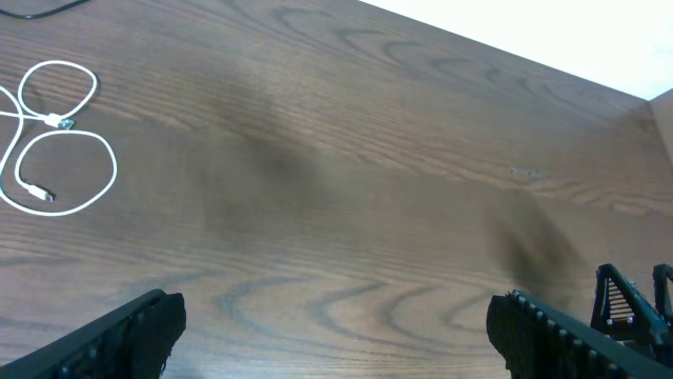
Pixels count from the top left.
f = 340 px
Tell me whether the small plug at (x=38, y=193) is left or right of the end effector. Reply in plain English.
Easy: left.
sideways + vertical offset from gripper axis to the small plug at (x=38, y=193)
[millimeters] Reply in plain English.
It's 327 millimeters to the left and 93 millimeters down.
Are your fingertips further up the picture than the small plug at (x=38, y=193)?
No.
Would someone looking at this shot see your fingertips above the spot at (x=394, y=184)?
No.
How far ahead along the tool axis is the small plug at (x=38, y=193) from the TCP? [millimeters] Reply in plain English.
Roughly 257 millimeters.
